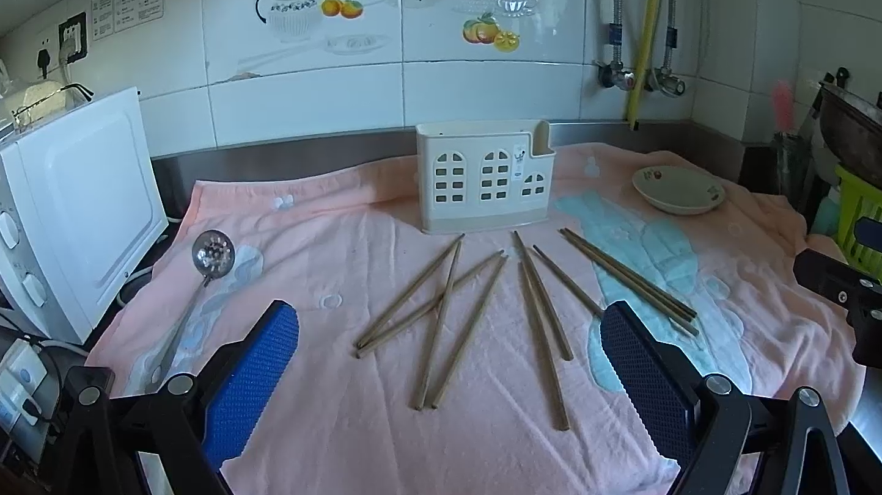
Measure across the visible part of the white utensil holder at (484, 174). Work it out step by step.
Real size ≈ 18.7 cm
Edges: (419, 179), (551, 172)
Size in pixels = √((551 - 419)² + (179 - 172)²) = 132 px
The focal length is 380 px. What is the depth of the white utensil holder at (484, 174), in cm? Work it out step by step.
Distance = focal length × real size / size in pixels = 380 × 18.7 / 132 = 53.8 cm
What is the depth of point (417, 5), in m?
0.533
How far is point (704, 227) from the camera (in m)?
0.508
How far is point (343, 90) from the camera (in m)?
0.566
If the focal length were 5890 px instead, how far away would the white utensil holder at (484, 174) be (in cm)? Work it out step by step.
Distance = focal length × real size / size in pixels = 5890 × 18.7 / 132 = 834.4 cm
